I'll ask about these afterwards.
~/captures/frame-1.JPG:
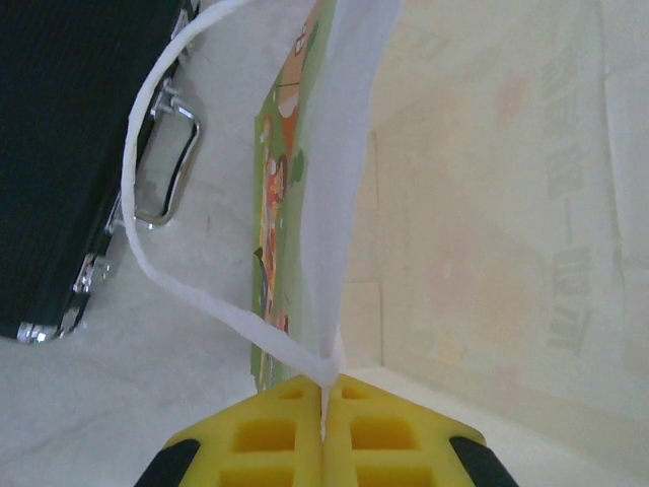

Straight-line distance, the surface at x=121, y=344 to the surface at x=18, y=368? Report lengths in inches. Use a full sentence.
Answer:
From the surface at x=121, y=344 to the surface at x=18, y=368 it is 2.9 inches.
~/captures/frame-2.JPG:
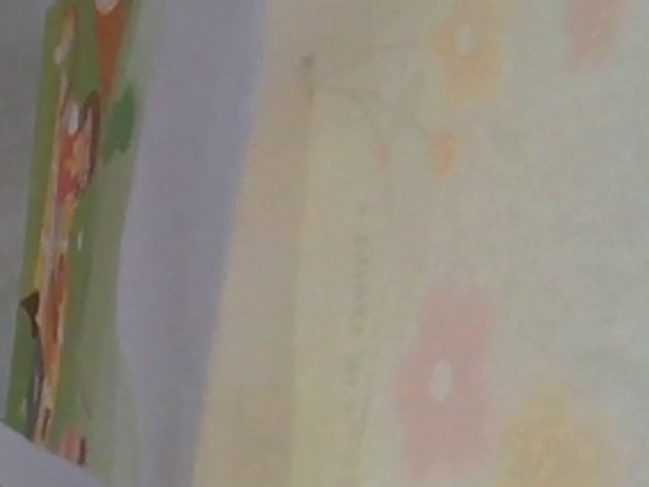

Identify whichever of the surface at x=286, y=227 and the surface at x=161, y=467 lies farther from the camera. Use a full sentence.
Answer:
Checking the surface at x=286, y=227 against the surface at x=161, y=467, the farther from the camera turns out to be the surface at x=286, y=227.
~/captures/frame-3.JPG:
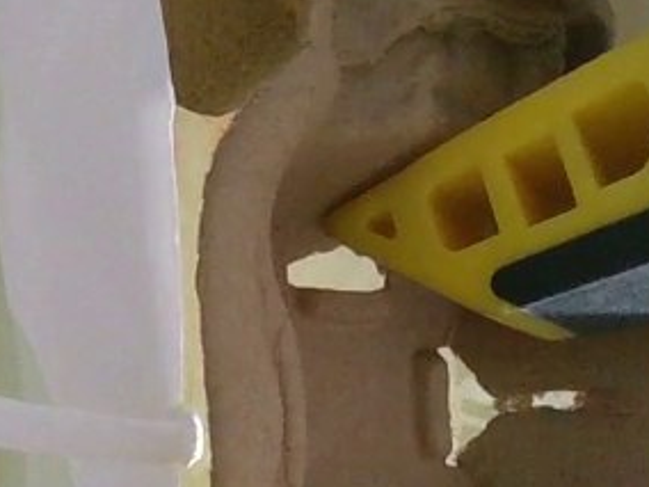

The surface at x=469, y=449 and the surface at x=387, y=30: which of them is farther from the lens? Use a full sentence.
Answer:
Of the surface at x=469, y=449 and the surface at x=387, y=30, the more remote from the camera is the surface at x=469, y=449.
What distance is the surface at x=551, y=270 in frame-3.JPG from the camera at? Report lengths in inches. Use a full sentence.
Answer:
The estimated depth of the surface at x=551, y=270 in frame-3.JPG from the camera is 4.7 inches.
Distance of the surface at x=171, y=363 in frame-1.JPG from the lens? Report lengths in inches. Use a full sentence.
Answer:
In camera coordinates, the surface at x=171, y=363 in frame-1.JPG has a depth of 12.7 inches.
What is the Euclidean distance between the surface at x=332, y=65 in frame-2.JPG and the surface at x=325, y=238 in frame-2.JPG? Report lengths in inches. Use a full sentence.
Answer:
The straight-line distance between the surface at x=332, y=65 in frame-2.JPG and the surface at x=325, y=238 in frame-2.JPG is 1.9 inches.
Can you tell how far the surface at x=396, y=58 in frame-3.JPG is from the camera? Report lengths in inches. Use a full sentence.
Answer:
The distance between the camera and the surface at x=396, y=58 in frame-3.JPG comes out to 5.2 inches.
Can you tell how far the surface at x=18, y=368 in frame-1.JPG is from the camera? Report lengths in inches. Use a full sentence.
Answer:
The z-distance from the camera to the surface at x=18, y=368 in frame-1.JPG is 11.9 inches.
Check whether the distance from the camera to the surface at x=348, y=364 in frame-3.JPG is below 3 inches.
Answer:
Nope
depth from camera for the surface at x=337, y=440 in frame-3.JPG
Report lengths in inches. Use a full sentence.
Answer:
The distance between the camera and the surface at x=337, y=440 in frame-3.JPG comes out to 6.1 inches.
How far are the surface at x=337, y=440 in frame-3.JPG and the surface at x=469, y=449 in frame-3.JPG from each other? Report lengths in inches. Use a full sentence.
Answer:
Measured point to point, the surface at x=337, y=440 in frame-3.JPG and the surface at x=469, y=449 in frame-3.JPG are 1.3 inches apart.
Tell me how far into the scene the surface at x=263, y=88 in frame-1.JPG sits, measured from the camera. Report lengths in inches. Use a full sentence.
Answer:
The camera is separated from the surface at x=263, y=88 in frame-1.JPG by 14.1 inches.
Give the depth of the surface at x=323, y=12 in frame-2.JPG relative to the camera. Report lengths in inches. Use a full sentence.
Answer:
The surface at x=323, y=12 in frame-2.JPG is at a depth of 9.3 inches.
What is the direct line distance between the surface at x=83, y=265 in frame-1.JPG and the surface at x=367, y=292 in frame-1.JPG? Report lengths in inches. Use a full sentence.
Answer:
A string stretched from the surface at x=83, y=265 in frame-1.JPG to the surface at x=367, y=292 in frame-1.JPG would measure 7.8 inches.
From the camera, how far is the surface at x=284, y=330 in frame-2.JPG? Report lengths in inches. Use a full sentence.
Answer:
The surface at x=284, y=330 in frame-2.JPG sits 9.1 inches from the camera.
